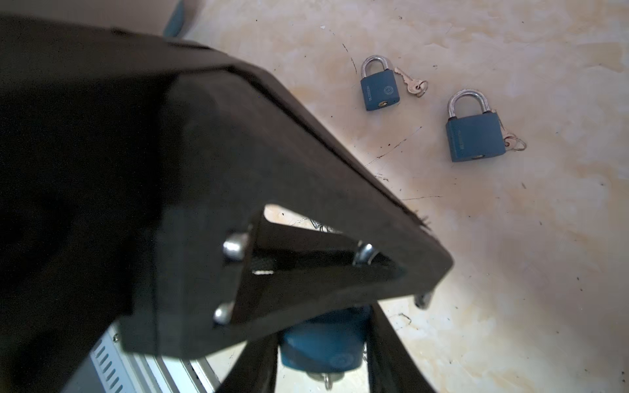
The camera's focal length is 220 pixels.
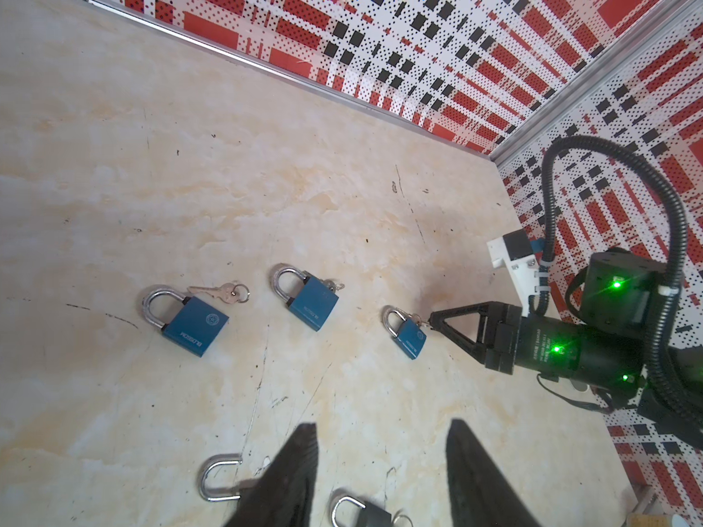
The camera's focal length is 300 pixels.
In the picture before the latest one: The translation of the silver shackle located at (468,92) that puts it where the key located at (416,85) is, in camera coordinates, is 0.049m to the left, 0.014m up and 0.015m forward.
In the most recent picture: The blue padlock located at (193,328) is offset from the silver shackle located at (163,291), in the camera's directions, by 0.031m to the right, 0.029m down and 0.008m back.
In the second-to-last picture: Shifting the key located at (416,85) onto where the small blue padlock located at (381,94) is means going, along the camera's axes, 0.041m to the left, 0.011m down and 0.003m back.
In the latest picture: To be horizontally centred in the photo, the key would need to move right.
